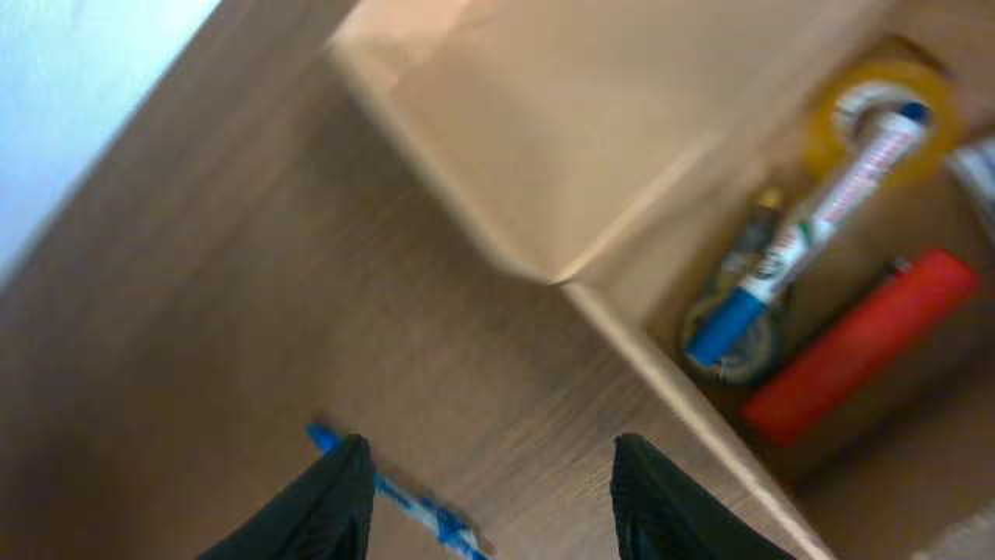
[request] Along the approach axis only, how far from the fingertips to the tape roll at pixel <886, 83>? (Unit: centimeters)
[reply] 16.9 centimetres
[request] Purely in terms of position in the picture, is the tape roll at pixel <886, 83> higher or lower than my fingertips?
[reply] Higher
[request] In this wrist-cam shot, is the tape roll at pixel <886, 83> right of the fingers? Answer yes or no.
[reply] Yes
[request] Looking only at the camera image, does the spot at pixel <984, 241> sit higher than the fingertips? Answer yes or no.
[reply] Yes
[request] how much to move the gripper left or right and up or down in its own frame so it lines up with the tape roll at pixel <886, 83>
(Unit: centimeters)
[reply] 17.4 centimetres right, 5.4 centimetres up
